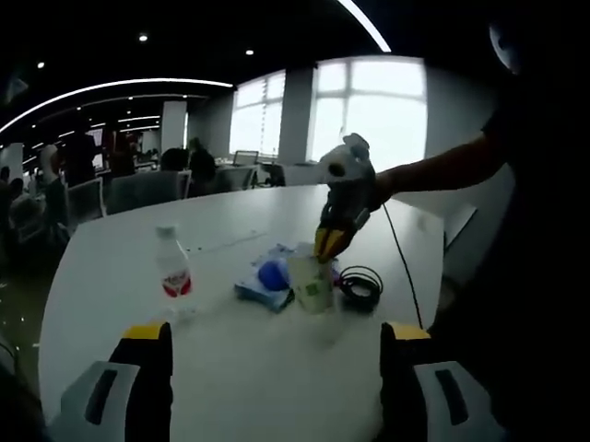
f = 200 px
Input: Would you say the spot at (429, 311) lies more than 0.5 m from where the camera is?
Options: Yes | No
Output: No
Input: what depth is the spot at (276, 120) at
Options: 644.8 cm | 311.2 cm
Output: 311.2 cm
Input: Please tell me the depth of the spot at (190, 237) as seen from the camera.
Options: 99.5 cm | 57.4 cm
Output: 57.4 cm
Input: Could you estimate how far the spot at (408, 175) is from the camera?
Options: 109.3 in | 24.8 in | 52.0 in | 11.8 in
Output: 11.8 in
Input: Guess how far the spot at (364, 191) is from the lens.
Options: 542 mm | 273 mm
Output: 273 mm
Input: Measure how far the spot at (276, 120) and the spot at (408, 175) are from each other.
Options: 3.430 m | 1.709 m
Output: 3.430 m
